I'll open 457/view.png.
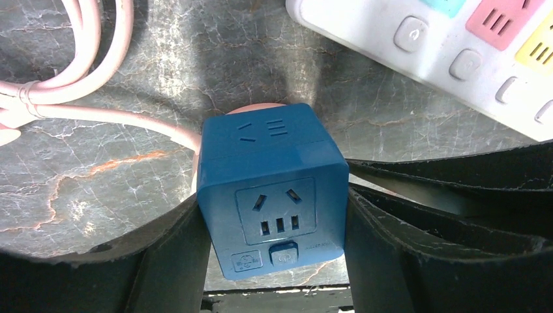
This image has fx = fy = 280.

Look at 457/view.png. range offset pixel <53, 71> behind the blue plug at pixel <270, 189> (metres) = 0.04
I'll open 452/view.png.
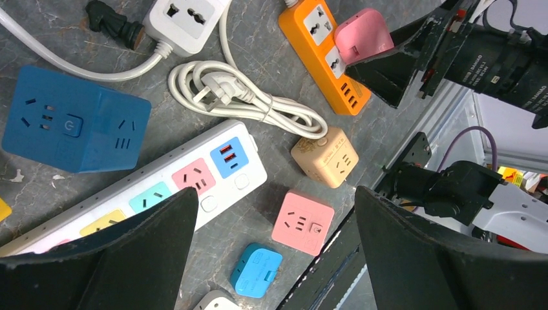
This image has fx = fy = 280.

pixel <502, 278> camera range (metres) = 0.05
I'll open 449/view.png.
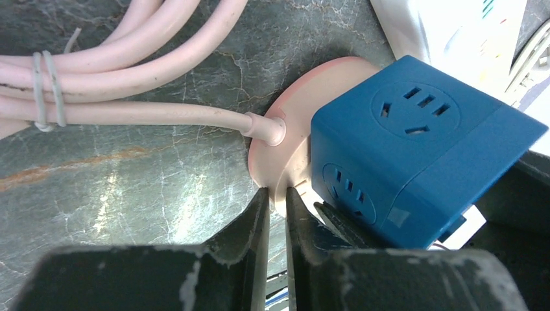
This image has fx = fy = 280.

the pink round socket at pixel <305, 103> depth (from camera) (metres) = 0.13
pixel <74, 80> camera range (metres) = 0.07
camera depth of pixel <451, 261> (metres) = 0.03
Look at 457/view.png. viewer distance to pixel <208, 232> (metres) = 0.13
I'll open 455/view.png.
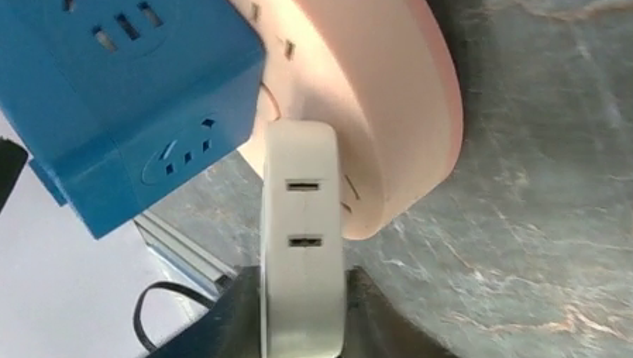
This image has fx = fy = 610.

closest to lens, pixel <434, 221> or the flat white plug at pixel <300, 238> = flat white plug at pixel <300, 238>
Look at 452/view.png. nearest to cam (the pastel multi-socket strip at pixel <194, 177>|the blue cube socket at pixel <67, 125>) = blue cube socket
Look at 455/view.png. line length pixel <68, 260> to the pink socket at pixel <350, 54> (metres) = 0.56
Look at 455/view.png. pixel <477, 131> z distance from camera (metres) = 0.16
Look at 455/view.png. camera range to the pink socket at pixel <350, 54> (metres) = 0.13
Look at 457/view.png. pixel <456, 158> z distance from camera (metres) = 0.13
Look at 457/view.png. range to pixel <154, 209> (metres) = 0.22
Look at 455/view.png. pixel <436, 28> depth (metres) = 0.14
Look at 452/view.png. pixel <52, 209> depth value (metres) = 0.24
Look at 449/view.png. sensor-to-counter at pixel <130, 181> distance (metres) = 0.12
